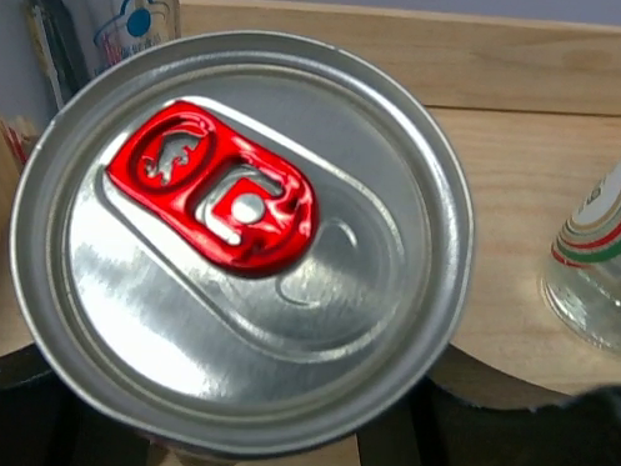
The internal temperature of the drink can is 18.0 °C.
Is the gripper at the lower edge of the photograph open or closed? Open, at least partly
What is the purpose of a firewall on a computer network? A firewall monitors network traffic and blocks connections that its security rules do not permit.
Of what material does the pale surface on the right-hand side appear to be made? Wood
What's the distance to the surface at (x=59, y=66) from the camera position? ~109mm
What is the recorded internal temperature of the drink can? 18.0 °C
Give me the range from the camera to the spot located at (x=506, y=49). ~282mm
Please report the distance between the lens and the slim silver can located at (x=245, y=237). ~78mm
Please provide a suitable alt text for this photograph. An unopened silver can with a red pull tab is seen from above, with a striped clear glass object to its right.
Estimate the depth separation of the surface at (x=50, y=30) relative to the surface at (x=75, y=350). ~30mm
